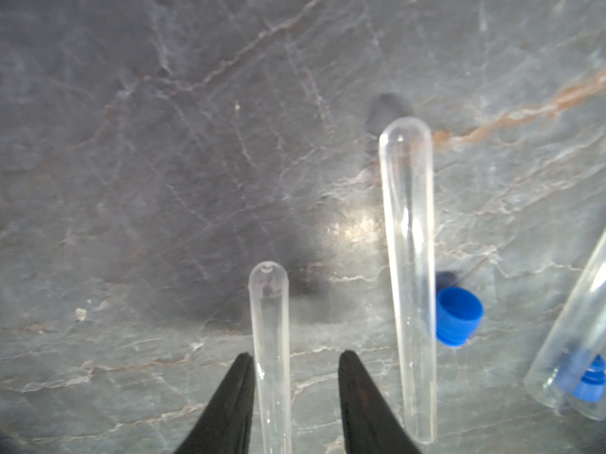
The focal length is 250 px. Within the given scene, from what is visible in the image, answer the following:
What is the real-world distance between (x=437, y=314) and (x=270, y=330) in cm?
6.5

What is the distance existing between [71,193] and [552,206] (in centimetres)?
15.7

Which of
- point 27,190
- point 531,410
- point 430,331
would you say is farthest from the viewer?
point 531,410

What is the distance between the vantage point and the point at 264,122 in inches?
2.74

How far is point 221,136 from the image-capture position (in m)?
0.070

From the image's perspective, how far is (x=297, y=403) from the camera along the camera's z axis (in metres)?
0.129

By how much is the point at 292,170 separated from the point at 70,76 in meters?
0.059

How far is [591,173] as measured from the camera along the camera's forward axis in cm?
8.9

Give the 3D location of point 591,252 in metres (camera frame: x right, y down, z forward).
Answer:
(0.113, 0.009, 0.106)

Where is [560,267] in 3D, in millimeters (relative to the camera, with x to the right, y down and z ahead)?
(103, 15, 108)

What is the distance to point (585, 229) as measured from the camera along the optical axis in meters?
0.100

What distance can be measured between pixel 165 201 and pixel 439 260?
9.8cm

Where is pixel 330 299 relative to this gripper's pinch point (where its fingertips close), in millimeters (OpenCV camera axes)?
(15, -23, 5)

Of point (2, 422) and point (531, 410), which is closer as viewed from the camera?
point (2, 422)

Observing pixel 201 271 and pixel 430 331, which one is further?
pixel 430 331

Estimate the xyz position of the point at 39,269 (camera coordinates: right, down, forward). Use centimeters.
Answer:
(-8.8, 1.3, 8.1)

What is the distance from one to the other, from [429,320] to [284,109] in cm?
9.4

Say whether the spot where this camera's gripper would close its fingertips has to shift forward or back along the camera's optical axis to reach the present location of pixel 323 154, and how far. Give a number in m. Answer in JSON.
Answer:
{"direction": "back", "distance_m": 0.020}

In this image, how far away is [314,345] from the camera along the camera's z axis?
11.1 centimetres

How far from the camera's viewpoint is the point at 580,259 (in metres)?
0.107

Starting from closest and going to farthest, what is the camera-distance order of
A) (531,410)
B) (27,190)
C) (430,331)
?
(27,190) → (430,331) → (531,410)

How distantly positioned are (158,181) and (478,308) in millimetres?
115

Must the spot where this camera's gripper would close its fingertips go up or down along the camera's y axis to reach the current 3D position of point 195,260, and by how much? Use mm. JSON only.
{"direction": "up", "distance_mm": 39}

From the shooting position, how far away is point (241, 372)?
0.081 m

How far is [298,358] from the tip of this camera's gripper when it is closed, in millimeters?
20

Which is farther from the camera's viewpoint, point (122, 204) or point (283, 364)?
point (283, 364)

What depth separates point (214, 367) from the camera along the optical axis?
11.1 centimetres
